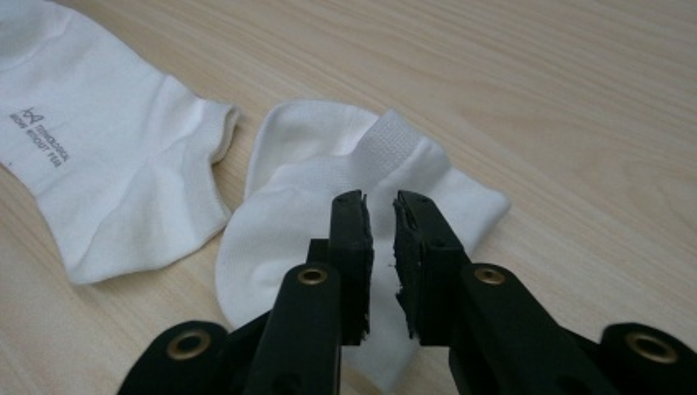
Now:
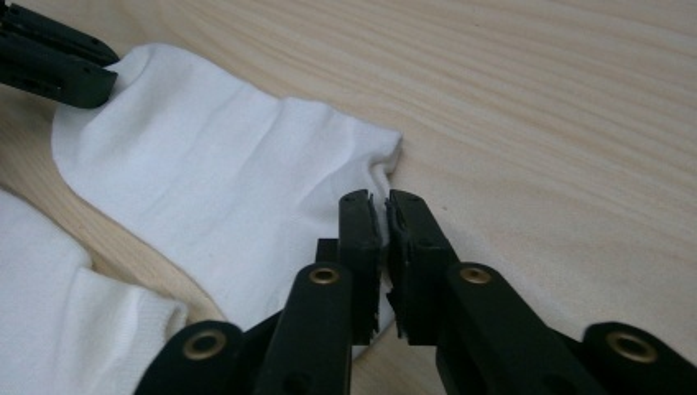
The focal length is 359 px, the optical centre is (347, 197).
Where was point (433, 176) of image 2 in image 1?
[424, 77]
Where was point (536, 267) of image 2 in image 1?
[494, 131]
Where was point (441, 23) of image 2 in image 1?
out of view
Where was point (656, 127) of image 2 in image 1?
[575, 56]
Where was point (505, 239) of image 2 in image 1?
[474, 115]
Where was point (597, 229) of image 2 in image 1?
[534, 111]
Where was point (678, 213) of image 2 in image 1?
[584, 104]
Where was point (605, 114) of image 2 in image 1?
[543, 46]
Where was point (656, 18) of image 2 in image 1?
out of view
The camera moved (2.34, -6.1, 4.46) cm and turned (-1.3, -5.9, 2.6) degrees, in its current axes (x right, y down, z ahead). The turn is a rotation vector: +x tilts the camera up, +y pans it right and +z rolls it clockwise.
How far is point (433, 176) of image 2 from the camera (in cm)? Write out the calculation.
Match in image 1: (424, 77)
Lens distortion: small
With the camera's turn undone = (424, 77) rotated by (1.3, 5.9, -2.6) degrees = (458, 60)
Parallax in y = 60 − 176 = -116 px
Pixels from centre = 60 − 197 = -137 px
Depth = (focal length × move down − pixels from centre × move ahead) / parallax = (359 × (-6.1) − (-137) × 4.46) / (-116) = (-2189.9 − (-611.02)) / (-116) = -1578.88 / (-116) = 13.6 cm
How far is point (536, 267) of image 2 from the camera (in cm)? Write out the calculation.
Match in image 1: (494, 131)
Lens distortion: small
With the camera's turn undone = (494, 131) rotated by (1.3, 5.9, -2.6) degrees = (536, 111)
Parallax in y = 111 − 267 = -156 px
Pixels from centre = 111 − 197 = -86 px
Depth = (focal length × move down − pixels from centre × move ahead) / parallax = (359 × (-6.1) − (-86) × 4.46) / (-156) = (-2189.9 − (-383.56)) / (-156) = -1806.34 / (-156) = 11.6 cm
